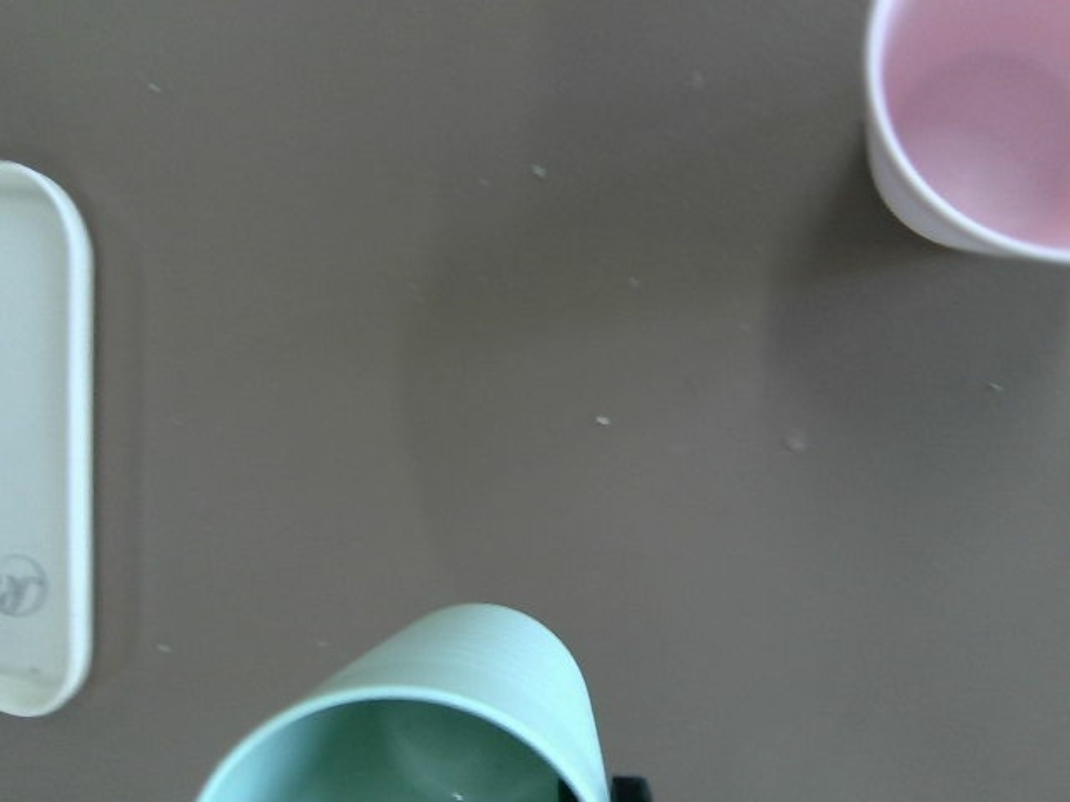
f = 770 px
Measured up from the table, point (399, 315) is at 0 cm.
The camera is 24 cm above the table.
